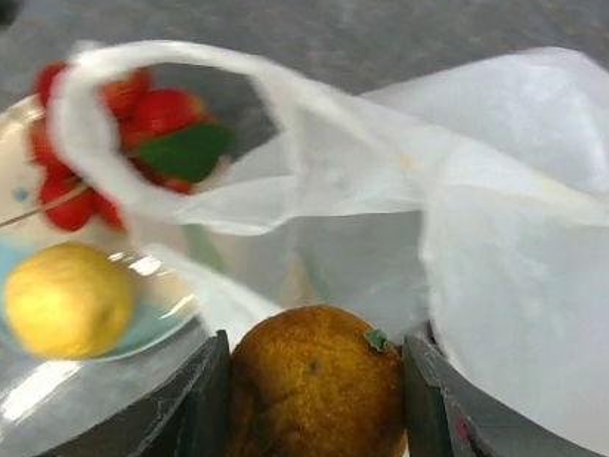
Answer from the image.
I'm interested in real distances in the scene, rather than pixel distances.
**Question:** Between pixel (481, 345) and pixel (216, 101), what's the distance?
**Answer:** 28.5 cm

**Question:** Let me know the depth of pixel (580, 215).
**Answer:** 27.7 cm

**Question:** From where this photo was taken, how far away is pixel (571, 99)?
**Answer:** 30.7 cm

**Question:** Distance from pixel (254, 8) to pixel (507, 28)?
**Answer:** 20.4 cm

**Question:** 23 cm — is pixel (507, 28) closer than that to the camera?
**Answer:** nope

